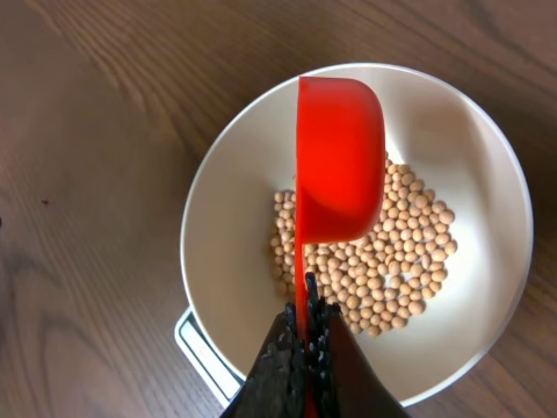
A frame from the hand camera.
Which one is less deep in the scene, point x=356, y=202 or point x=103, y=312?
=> point x=356, y=202
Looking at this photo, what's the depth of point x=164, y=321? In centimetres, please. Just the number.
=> 31.9
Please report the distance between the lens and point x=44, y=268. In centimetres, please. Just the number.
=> 39.3
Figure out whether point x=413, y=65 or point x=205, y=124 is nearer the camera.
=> point x=413, y=65
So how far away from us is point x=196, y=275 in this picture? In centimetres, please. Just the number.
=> 20.4
